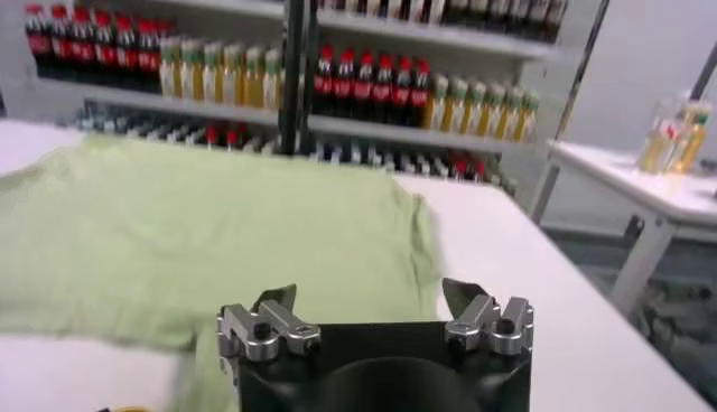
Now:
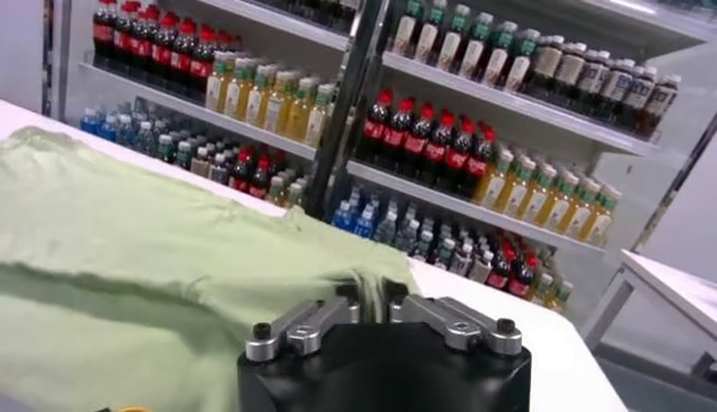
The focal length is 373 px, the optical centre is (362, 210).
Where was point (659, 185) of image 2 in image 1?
[566, 81]
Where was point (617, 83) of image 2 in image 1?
[520, 1]
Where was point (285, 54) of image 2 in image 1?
[223, 31]
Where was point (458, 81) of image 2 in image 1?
[388, 26]
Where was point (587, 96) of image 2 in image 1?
[498, 17]
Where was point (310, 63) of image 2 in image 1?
[249, 34]
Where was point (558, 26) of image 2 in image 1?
out of view
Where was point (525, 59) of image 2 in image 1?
out of view
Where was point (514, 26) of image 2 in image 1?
out of view
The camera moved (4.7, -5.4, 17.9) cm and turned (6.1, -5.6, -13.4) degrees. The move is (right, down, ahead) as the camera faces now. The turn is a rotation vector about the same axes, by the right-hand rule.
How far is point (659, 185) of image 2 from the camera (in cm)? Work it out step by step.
In image 1: (566, 81)
Lens distortion: small
Without the rotation = (566, 81) rotated by (-6.1, 5.6, 13.4) degrees = (631, 173)
Shift in x = 631 − 659 = -28 px
Pixels from centre = 631 − 362 = 269 px
Depth = (focal length × move right − pixels from centre × move ahead) ÷ shift = (373 × 4.7 − 269 × 17.9) ÷ (-28) = (1753.1 − 4815.1) ÷ (-28) = -3062 ÷ (-28) = 109.4 cm
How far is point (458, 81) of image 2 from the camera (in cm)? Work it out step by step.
In image 1: (388, 26)
Lens distortion: small
Without the rotation = (388, 26) rotated by (-6.1, 5.6, 13.4) degrees = (459, 85)
Shift in y = 85 − 81 = 4 px, too small to triangulate
Depth ≈ 113.2 cm
